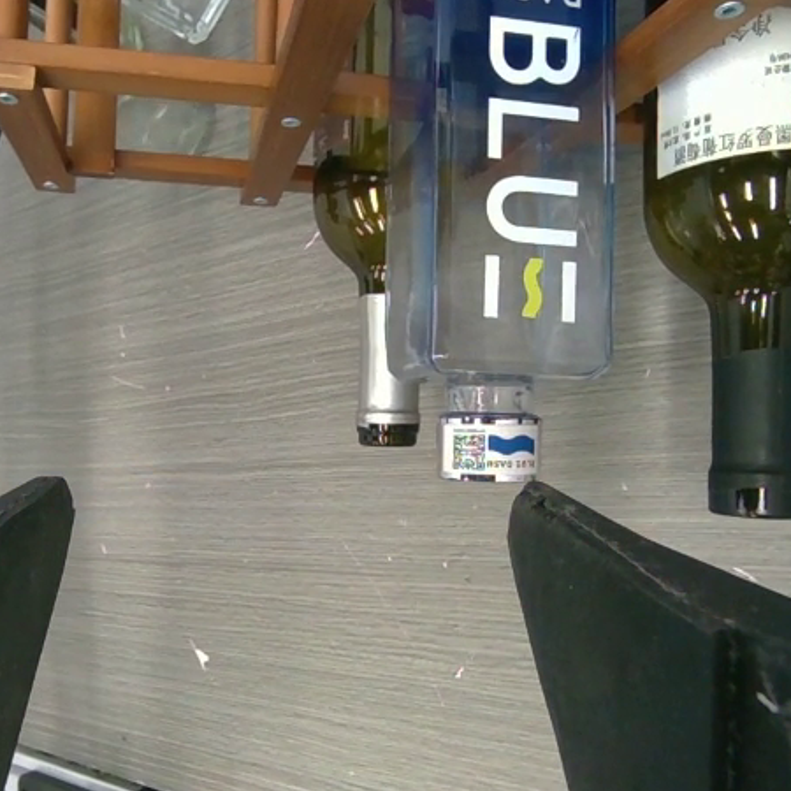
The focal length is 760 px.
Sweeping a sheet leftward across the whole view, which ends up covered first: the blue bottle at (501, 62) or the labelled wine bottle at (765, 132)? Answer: The labelled wine bottle.
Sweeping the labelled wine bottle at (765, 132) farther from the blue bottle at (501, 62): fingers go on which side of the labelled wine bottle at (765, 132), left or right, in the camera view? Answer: Left.
